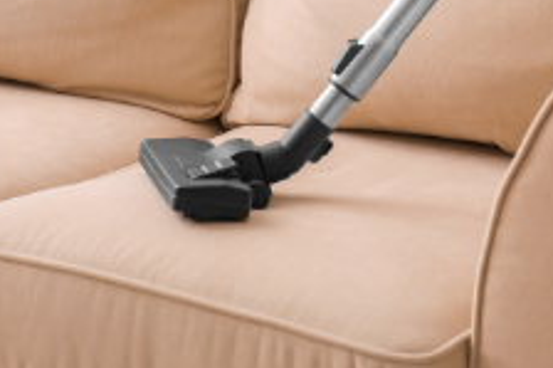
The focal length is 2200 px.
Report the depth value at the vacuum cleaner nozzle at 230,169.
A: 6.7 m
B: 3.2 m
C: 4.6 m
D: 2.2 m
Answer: D: 2.2 m
